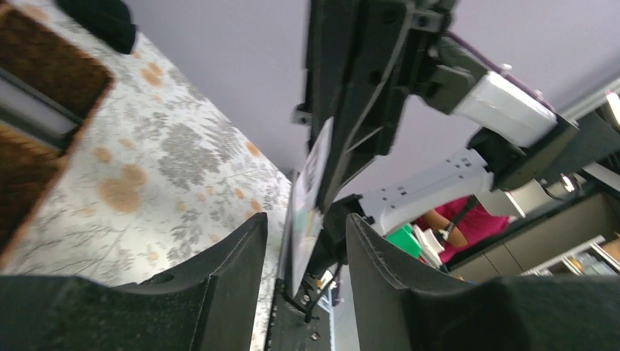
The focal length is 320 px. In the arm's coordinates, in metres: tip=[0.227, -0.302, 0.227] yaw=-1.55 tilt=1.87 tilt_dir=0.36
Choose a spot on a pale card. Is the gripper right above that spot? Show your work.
Pale card: at (308, 183)
Going straight down, the gripper lands: below the image
Offset right in the image ≈ -0.004 m
Offset up in the image ≈ 0.027 m
Image right, in the arm's axes = (cos(yaw), sin(yaw)) = (cos(-1.55), sin(-1.55)) = (0.021, -1.000)
Image up, in the arm's axes = (-sin(yaw), cos(yaw)) = (1.000, 0.021)
Move = offset right * image right + offset up * image up = -0.004 * (0.021, -1.000) + 0.027 * (1.000, 0.021) = (0.027, 0.005) m
Goal = tip + move = (0.227, -0.302) + (0.027, 0.005) = (0.254, -0.297) m
Length of the move = sqrt(0.027^2 + 0.005^2) = 0.027 m
Lined up (within 0.02 m)? 0.027 >= 0.02, so no
